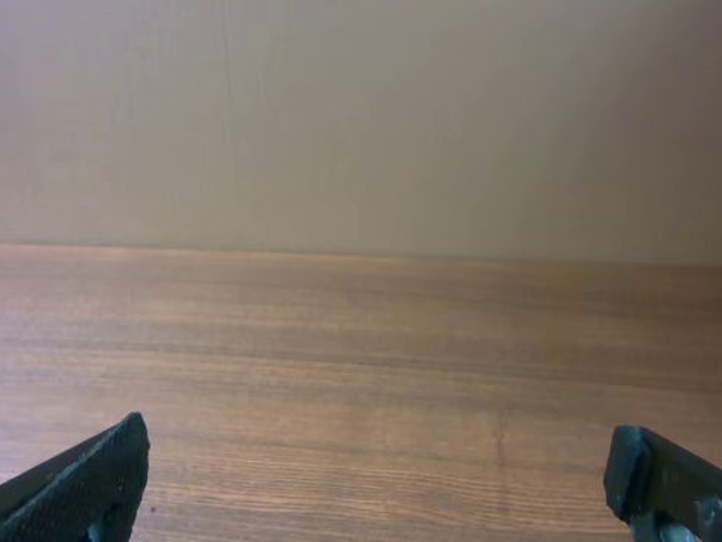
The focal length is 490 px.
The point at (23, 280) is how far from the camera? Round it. In this image, the depth of the point at (23, 280) is roughly 58 cm.
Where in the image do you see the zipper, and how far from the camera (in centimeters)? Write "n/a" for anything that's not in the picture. n/a
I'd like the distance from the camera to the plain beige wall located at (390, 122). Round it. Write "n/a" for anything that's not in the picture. Looking through the camera, the plain beige wall located at (390, 122) is about 56 cm away.
